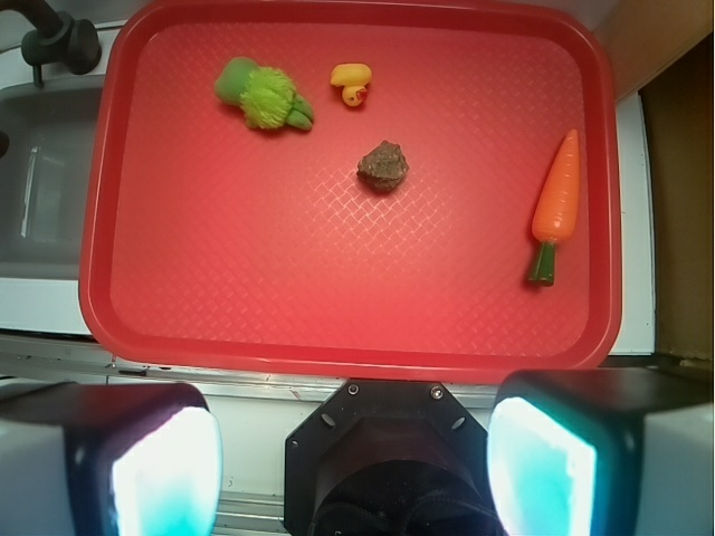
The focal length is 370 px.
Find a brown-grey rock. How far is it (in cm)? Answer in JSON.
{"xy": [382, 166], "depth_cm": 26.8}
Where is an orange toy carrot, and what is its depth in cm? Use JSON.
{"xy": [555, 203], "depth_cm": 26.1}
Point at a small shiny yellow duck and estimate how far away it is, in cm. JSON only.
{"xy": [352, 84], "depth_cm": 27.9}
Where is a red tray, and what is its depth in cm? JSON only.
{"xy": [336, 290], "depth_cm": 28.3}
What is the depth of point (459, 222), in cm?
28.4
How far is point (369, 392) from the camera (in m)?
0.263
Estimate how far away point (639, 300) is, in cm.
28.6
